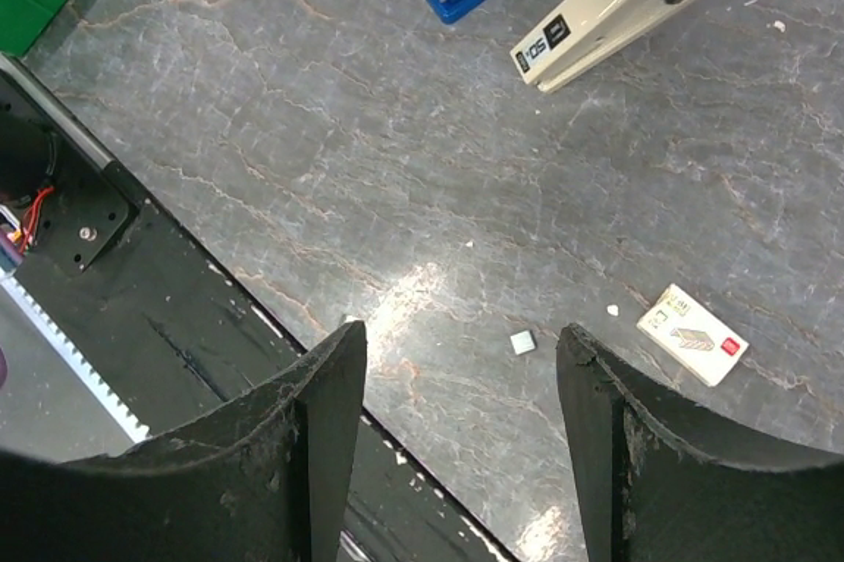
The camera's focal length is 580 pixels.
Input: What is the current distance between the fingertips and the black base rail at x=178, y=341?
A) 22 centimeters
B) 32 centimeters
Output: B)
